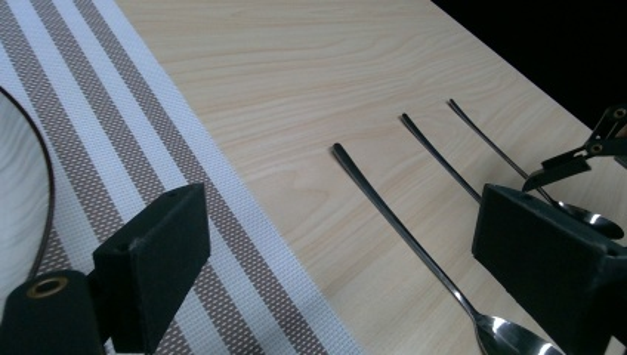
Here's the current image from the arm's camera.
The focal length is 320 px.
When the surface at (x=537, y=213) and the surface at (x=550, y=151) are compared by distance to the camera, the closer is the surface at (x=537, y=213).
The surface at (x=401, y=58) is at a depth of 35.7 cm.
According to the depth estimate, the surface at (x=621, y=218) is 31.8 cm from the camera.
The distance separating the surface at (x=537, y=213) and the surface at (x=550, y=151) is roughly 35.2 cm.
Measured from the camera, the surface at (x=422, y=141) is 26.9 cm away.
